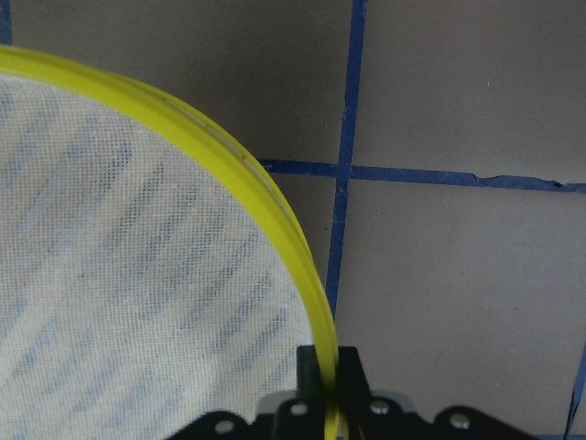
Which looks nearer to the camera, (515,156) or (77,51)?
(77,51)

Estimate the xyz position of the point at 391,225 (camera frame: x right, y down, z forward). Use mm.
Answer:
(72, 7, 328)

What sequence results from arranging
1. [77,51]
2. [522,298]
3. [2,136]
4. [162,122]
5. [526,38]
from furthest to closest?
[522,298] → [526,38] → [77,51] → [2,136] → [162,122]

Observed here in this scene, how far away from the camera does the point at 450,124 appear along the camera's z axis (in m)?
0.313

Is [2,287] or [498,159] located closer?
[2,287]

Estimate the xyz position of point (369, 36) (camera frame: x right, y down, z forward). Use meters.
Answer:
(0.049, -0.126, 0.294)

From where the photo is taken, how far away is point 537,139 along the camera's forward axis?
0.321 meters

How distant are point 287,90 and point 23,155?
0.187m

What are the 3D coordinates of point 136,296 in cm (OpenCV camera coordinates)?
(-6.4, 3.1, 16.6)

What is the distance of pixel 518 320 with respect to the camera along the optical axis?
0.356m

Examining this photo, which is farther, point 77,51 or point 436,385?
point 436,385

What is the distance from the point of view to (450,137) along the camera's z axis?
0.315m

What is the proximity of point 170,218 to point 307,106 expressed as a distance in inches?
6.83

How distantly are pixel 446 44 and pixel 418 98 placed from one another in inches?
1.61

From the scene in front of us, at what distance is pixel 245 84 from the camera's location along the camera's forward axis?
0.968 ft

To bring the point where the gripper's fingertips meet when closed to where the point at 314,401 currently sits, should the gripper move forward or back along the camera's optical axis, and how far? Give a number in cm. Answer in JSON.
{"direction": "back", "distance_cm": 4.1}

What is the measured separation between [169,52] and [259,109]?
0.070 metres

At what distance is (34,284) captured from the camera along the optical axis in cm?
16.4

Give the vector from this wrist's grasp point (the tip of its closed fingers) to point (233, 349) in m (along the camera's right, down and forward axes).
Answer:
(-0.036, -0.008, 0.008)

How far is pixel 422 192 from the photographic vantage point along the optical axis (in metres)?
0.324

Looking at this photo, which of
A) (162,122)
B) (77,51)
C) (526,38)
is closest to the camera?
(162,122)

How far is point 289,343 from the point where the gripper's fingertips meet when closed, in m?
0.019

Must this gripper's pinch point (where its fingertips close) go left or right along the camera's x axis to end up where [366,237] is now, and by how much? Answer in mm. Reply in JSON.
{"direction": "right", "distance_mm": 42}

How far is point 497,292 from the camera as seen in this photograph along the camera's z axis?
34.9cm

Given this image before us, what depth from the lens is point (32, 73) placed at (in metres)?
0.102

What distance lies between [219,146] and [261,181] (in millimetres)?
14

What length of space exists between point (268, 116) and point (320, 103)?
0.038 meters
